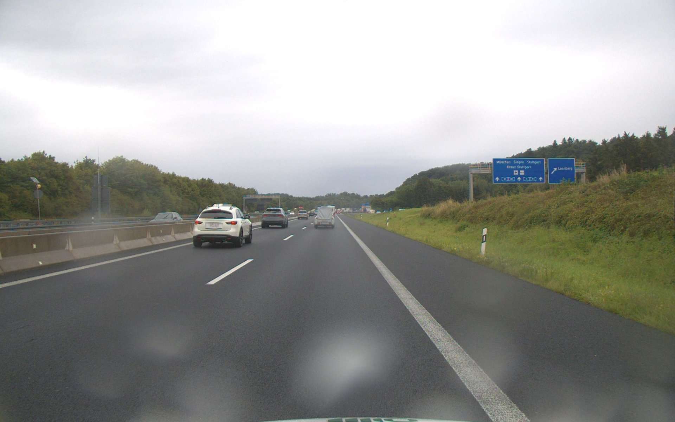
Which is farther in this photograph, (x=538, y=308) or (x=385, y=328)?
(x=538, y=308)

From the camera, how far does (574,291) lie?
1136 centimetres

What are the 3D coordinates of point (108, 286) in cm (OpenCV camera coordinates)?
(-473, 151, 1146)

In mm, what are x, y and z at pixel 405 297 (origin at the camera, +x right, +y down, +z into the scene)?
(1132, 1554, 10263)

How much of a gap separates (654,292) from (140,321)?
339 inches

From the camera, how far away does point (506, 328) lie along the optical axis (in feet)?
24.8

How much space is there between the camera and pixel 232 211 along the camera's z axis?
906 inches

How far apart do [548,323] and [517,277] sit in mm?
6268

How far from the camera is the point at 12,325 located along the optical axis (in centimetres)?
748

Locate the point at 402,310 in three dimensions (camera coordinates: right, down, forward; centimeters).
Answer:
(92, 153, 884)

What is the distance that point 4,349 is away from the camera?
6240 millimetres

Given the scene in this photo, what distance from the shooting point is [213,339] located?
6796 mm

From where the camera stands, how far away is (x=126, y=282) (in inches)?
472

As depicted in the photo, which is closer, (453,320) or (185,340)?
(185,340)

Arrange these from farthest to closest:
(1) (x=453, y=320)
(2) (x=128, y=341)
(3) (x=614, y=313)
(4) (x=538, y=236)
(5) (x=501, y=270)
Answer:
(4) (x=538, y=236), (5) (x=501, y=270), (3) (x=614, y=313), (1) (x=453, y=320), (2) (x=128, y=341)

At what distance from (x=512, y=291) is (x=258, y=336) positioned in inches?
237

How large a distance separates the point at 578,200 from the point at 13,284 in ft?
65.3

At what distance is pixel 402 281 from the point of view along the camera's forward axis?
12647mm

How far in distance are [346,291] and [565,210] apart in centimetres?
1554

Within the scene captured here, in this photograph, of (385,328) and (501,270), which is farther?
(501,270)

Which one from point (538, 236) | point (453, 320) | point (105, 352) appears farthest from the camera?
point (538, 236)

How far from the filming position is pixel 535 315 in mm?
8590

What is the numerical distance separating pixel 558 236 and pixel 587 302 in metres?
11.8
